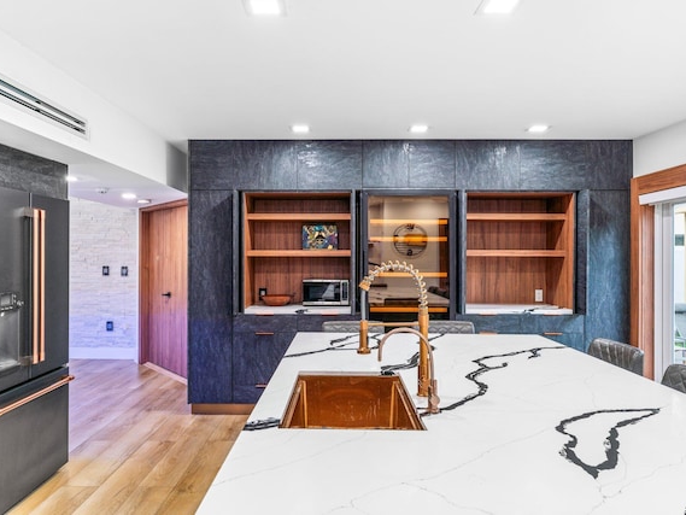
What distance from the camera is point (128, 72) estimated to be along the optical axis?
2.52 meters

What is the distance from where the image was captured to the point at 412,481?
929 mm

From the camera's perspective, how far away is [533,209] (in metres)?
4.34

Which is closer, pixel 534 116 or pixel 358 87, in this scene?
pixel 358 87

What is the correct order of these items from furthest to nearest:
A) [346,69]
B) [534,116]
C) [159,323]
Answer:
[159,323], [534,116], [346,69]

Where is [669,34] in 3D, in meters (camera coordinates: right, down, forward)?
(1.49, -1.02, 2.12)

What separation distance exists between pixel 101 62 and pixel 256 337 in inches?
92.5

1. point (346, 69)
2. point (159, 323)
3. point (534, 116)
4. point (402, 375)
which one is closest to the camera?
point (402, 375)

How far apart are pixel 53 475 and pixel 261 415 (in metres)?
2.27

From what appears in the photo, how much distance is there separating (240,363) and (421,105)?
254cm

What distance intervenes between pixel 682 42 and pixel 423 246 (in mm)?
2144

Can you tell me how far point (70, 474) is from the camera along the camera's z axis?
109 inches

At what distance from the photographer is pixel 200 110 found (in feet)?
10.3

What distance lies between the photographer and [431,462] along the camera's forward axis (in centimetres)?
102

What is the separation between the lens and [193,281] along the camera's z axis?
394 centimetres

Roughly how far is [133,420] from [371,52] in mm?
3372

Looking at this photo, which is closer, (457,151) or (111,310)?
(457,151)

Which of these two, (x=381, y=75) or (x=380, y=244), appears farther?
(x=380, y=244)

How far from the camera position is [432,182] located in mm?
3919

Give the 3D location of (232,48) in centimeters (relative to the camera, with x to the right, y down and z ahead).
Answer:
(-54, -102, 223)

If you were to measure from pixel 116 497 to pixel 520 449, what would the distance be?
239 centimetres

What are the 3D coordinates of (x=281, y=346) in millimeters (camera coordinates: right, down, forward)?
(-526, 760, 3876)

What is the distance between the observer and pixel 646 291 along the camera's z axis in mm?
3897
